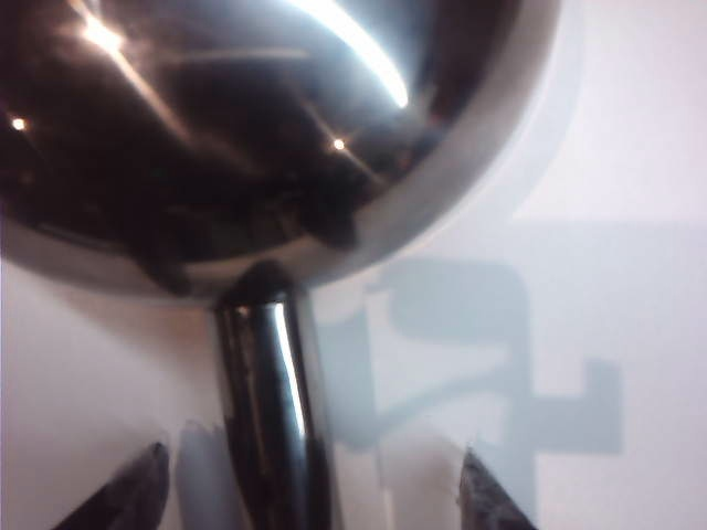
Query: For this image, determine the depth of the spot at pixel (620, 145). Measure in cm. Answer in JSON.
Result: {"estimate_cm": 10.8}
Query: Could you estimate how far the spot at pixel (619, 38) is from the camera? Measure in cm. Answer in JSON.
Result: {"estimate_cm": 10.7}
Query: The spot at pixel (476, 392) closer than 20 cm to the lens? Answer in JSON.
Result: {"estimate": true}
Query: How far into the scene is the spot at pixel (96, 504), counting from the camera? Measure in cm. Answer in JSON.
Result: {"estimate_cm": 8.0}
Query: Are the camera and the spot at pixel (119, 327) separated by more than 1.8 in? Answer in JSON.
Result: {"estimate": true}
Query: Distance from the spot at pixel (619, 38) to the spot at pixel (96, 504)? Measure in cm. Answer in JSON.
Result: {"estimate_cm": 13.2}
